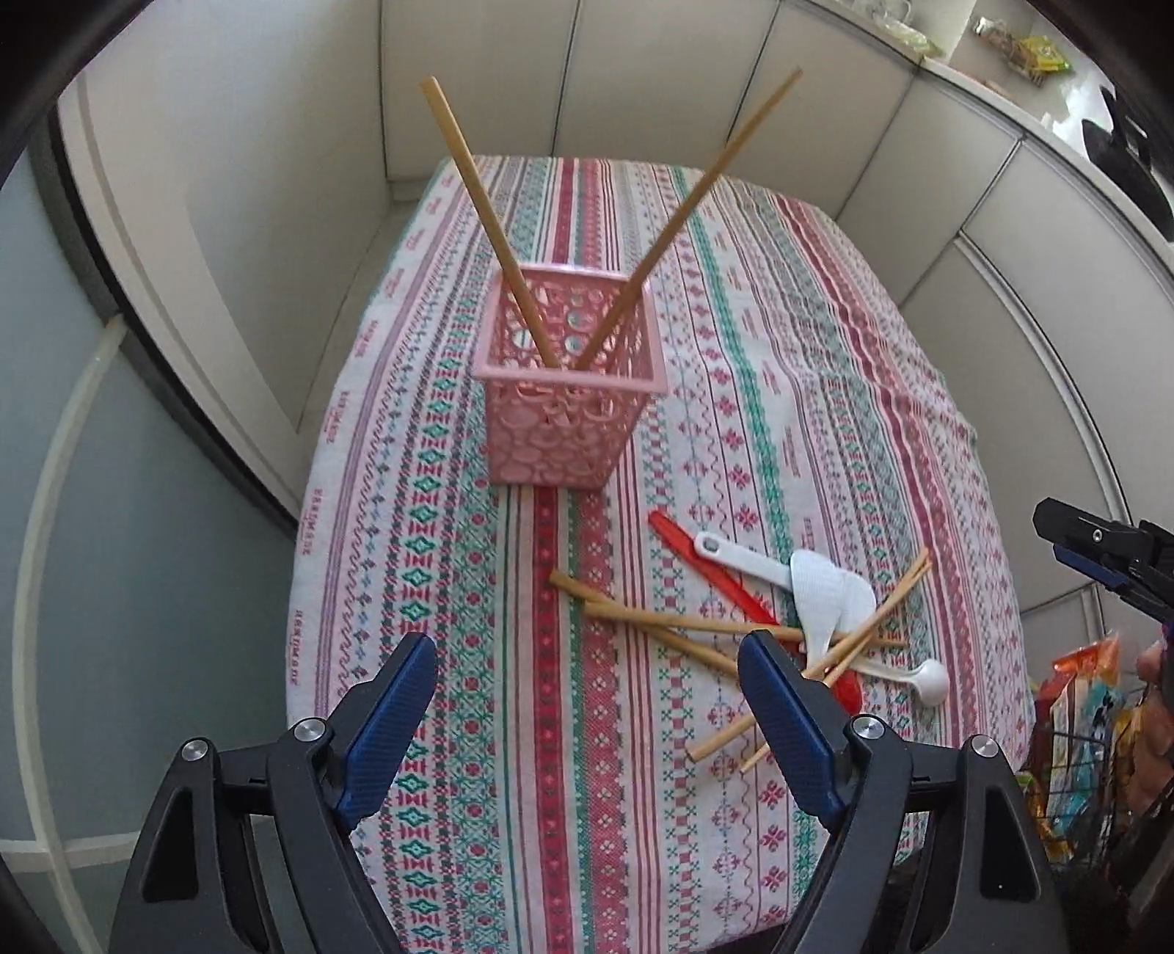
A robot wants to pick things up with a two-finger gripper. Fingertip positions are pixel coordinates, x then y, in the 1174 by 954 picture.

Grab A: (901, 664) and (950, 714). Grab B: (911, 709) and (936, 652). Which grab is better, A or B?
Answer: B

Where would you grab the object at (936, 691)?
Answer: [[909, 715], [943, 651]]

